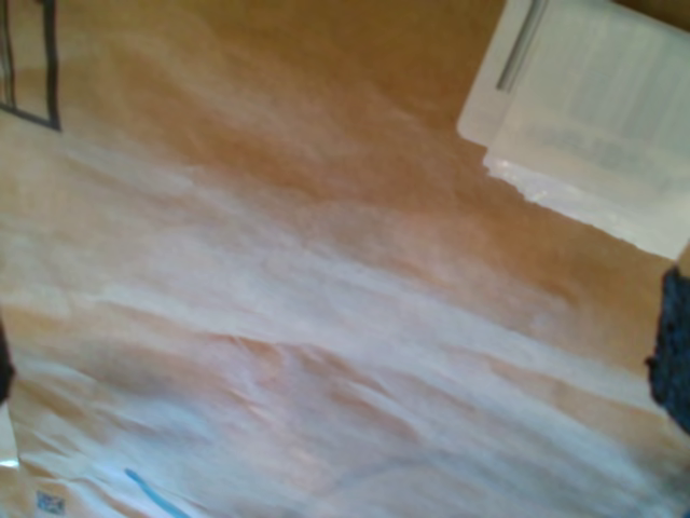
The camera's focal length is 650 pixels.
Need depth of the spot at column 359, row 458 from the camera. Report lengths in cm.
36.7

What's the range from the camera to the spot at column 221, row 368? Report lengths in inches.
14.3

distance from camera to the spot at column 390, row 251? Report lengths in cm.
28.7

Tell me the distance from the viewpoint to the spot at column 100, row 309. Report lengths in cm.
36.8

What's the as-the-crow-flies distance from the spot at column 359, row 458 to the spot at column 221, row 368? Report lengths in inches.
3.6

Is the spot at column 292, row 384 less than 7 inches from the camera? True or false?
False.

